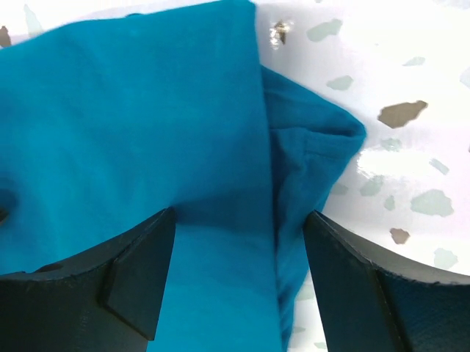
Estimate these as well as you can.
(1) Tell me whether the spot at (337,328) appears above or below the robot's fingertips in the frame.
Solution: Below.
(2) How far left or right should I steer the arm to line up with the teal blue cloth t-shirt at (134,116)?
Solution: 4.8cm to the left.
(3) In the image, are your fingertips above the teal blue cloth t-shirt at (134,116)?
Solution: No.
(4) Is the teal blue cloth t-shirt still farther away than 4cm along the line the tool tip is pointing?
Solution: No.
